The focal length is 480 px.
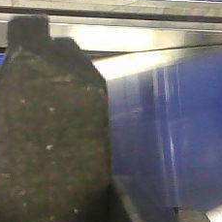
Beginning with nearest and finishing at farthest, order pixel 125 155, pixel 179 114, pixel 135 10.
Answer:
pixel 125 155
pixel 179 114
pixel 135 10

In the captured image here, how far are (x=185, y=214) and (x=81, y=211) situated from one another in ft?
1.120

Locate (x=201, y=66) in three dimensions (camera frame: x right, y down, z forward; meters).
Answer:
(0.122, -0.062, 0.679)

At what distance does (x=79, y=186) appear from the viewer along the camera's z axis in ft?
0.363

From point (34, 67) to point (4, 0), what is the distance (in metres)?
0.585

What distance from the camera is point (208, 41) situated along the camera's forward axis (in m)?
0.741

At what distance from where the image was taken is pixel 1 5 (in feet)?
2.176

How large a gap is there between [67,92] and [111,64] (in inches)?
22.27

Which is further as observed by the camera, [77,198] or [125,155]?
[125,155]

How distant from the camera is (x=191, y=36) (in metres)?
0.725

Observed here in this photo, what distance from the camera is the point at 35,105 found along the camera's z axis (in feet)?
0.355

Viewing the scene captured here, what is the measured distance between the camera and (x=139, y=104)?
0.595 meters

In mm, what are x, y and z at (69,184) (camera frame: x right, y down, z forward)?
(-9, 17, 110)

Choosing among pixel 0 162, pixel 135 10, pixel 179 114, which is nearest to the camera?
pixel 0 162

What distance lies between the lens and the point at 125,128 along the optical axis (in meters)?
0.552

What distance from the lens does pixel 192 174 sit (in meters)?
0.495

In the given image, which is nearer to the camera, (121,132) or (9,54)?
(9,54)

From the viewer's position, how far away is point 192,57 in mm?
700

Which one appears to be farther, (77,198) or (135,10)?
(135,10)

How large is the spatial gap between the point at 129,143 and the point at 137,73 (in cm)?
15.5

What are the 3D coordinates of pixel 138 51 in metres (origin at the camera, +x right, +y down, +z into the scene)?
(0.040, -0.087, 0.712)
